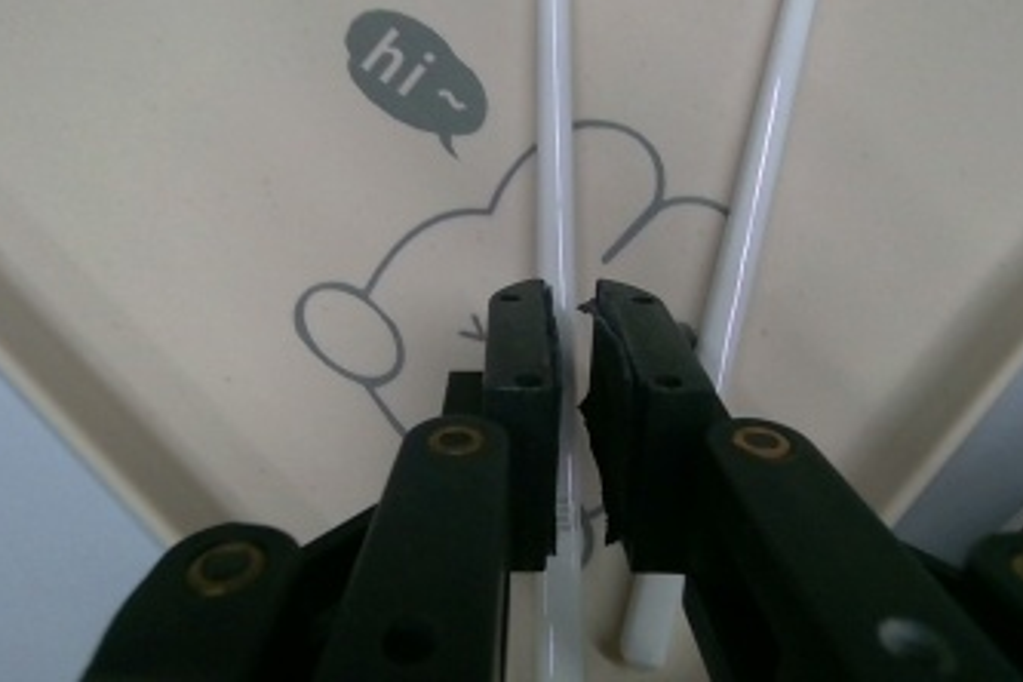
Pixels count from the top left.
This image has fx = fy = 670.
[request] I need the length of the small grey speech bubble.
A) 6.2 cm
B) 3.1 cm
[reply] B) 3.1 cm
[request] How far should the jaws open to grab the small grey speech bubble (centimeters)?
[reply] 1.8 cm
